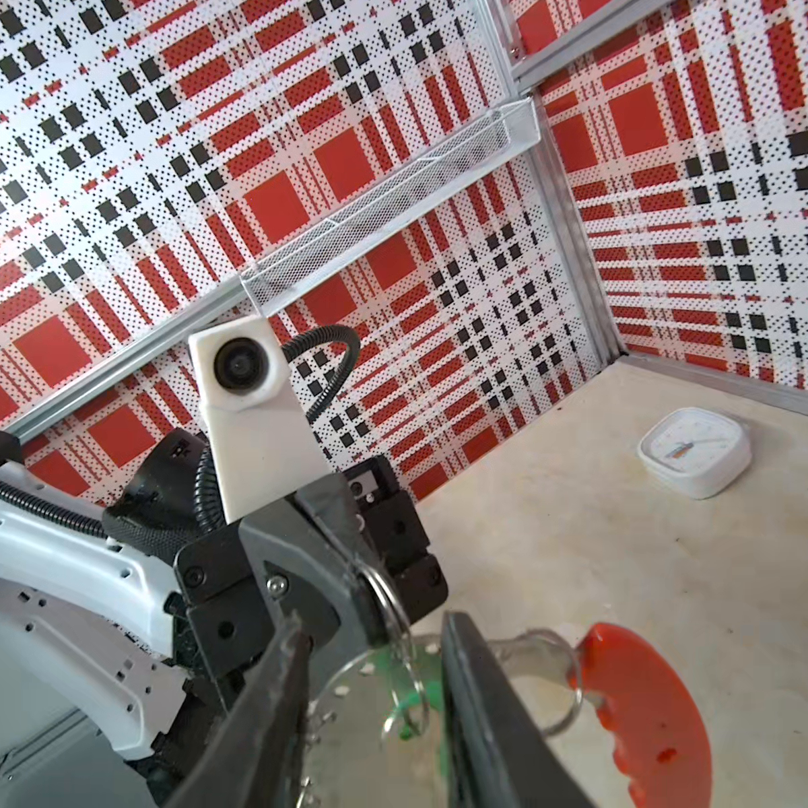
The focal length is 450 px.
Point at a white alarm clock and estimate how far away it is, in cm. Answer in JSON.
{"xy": [695, 450], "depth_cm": 51.1}
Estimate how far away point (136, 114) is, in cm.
58.4
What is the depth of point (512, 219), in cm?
75.1
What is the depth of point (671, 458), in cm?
52.3
